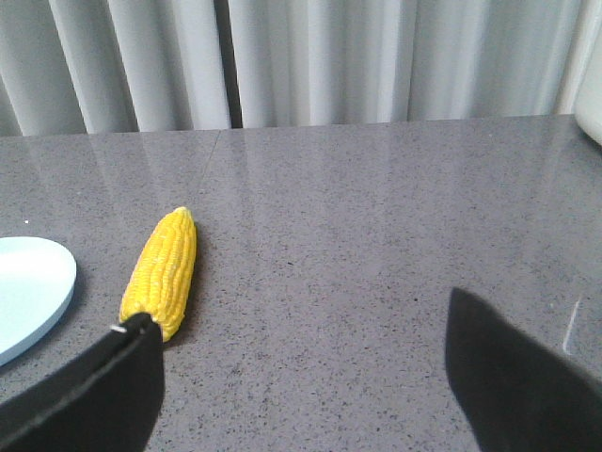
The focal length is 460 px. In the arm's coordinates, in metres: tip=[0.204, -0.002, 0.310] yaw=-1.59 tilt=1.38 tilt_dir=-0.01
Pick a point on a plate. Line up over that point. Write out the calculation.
Plate: at (36, 266)
Where the gripper would land: below the image
Gap right in the image ≈ -0.282 m
Gap up in the image ≈ 0.290 m
Image right, in the arm's axes = (cos(yaw), sin(yaw)) = (cos(-1.59), sin(-1.59)) = (-0.019, -1.000)
Image up, in the arm's axes = (-sin(yaw), cos(yaw)) = (1.000, -0.019)
Move = gap right × image right + gap up × image up = -0.282 × (-0.019, -1.000) + 0.290 × (1.000, -0.019) = (0.295, 0.276) m
Target = tip + move = (0.204, -0.002) + (0.295, 0.276) = (0.499, 0.274) m
Distance to move = √(0.295² + 0.276²) = 0.404 m
Lined up already (within 0.02 m)? 0.404 ≥ 0.02, so no
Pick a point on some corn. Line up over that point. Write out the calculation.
Corn: at (157, 289)
Where the gripper would land: below the image
Gap right in the image ≈ -0.129 m
Gap up in the image ≈ 0.203 m
Image right, in the arm's axes = (cos(yaw), sin(yaw)) = (cos(-1.59), sin(-1.59)) = (-0.019, -1.000)
Image up, in the arm's axes = (-sin(yaw), cos(yaw)) = (1.000, -0.019)
Move = gap right × image right + gap up × image up = -0.129 × (-0.019, -1.000) + 0.203 × (1.000, -0.019) = (0.205, 0.125) m
Target = tip + move = (0.204, -0.002) + (0.205, 0.125) = (0.409, 0.123) m
Distance to move = √(0.205² + 0.125²) = 0.240 m
Lined up already (within 0.02 m)? 0.240 ≥ 0.02, so no
